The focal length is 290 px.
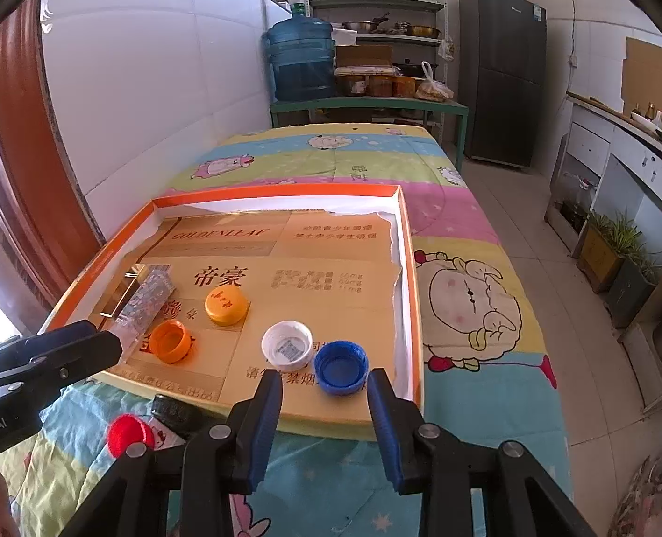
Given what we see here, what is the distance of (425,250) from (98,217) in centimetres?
42.7

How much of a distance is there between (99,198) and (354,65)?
1132mm

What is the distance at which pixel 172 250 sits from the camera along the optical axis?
0.866 ft

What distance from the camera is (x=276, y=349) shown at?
6.53 inches

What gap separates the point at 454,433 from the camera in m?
0.126

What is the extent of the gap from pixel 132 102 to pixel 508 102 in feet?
7.349

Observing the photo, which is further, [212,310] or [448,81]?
[448,81]

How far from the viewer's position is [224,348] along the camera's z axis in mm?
175

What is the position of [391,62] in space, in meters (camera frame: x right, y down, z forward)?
(0.261, -0.917, 0.999)

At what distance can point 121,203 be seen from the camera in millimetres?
355

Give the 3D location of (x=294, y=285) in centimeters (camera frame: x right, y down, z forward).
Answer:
(-2.7, 1.3, 21.1)

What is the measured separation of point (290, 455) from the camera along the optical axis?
122 mm

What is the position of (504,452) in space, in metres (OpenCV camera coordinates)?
(0.049, 0.050, 0.057)

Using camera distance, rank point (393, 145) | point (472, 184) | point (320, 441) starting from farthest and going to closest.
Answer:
1. point (472, 184)
2. point (393, 145)
3. point (320, 441)

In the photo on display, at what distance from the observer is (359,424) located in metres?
0.107

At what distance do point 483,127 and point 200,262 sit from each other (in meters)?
2.203

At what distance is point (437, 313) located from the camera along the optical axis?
0.624ft

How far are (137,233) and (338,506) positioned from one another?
33.6cm

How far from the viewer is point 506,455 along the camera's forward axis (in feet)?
0.183

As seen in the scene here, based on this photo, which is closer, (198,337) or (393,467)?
(393,467)

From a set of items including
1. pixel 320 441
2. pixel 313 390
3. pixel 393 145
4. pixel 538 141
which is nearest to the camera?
pixel 320 441

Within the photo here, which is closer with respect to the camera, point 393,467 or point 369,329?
point 393,467

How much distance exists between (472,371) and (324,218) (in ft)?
0.649
